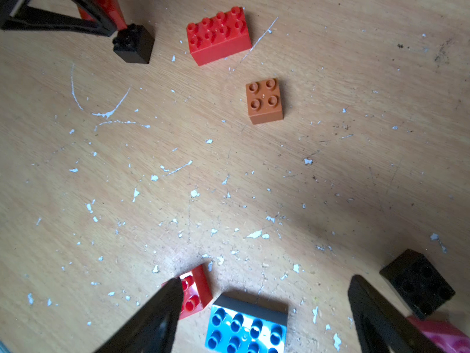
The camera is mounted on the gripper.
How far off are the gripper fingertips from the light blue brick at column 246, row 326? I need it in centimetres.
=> My estimate: 9.0 cm.
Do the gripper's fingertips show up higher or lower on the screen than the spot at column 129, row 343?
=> In the picture, the gripper's fingertips appear higher than the spot at column 129, row 343.
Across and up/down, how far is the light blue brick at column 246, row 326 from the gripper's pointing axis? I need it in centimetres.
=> Move 1.2 cm left and 8.4 cm down.
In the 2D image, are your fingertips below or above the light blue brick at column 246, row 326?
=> The fingertips appear above the light blue brick at column 246, row 326 in the 2D image.
